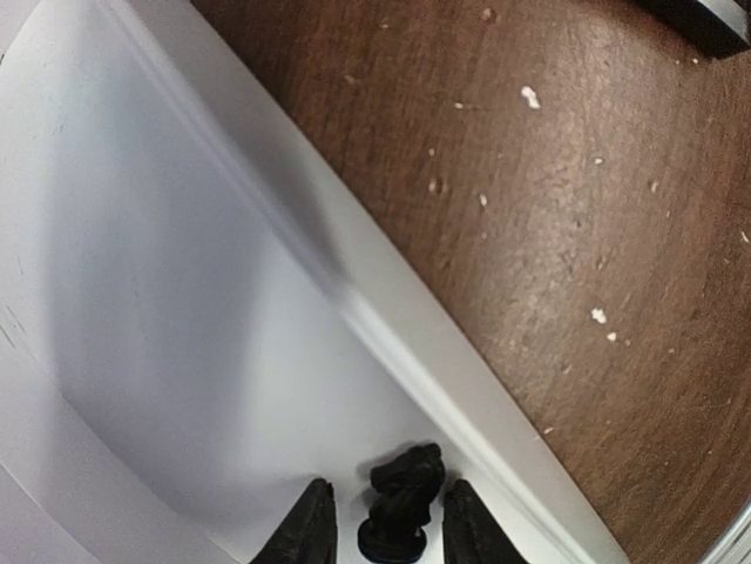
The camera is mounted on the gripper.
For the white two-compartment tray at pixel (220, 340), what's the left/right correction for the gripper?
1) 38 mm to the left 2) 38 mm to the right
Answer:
1
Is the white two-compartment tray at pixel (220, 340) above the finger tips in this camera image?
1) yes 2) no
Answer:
1
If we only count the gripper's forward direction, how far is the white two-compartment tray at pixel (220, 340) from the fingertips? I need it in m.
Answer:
0.007 m.
